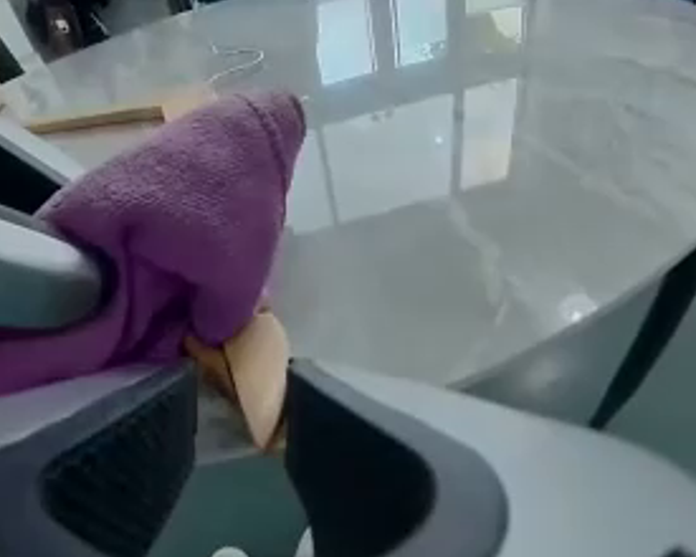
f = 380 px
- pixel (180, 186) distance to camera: 9.2 cm
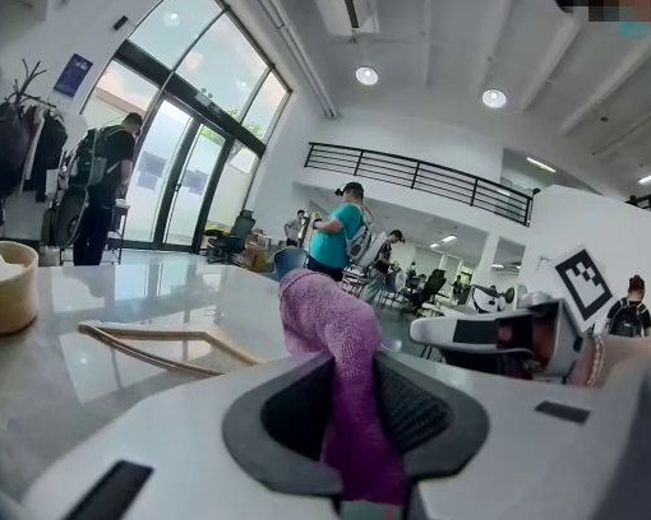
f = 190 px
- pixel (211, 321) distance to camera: 43.3 cm
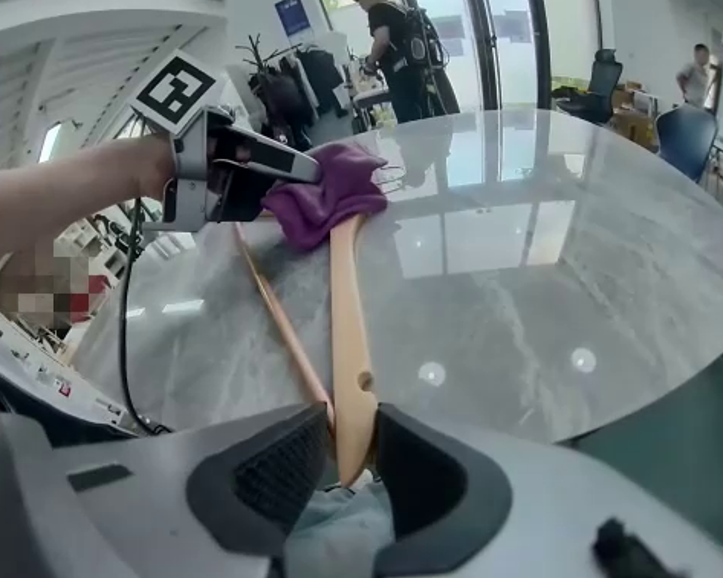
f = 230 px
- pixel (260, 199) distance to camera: 23.7 cm
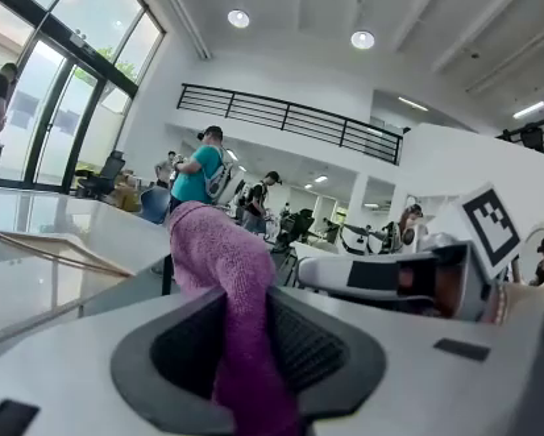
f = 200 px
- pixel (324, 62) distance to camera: 471.3 cm
